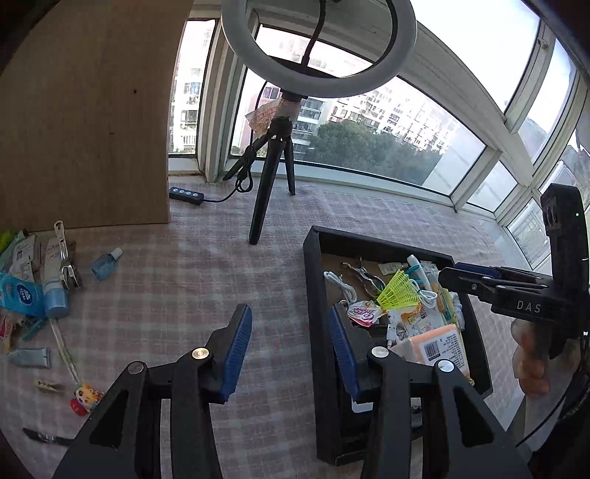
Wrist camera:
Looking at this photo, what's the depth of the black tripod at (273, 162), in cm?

~29.8 cm

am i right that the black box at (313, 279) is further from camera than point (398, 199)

no

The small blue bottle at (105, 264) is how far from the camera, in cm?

~23.1 cm

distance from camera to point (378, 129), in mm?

~465 mm

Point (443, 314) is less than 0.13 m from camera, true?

no

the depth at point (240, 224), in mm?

~362 mm

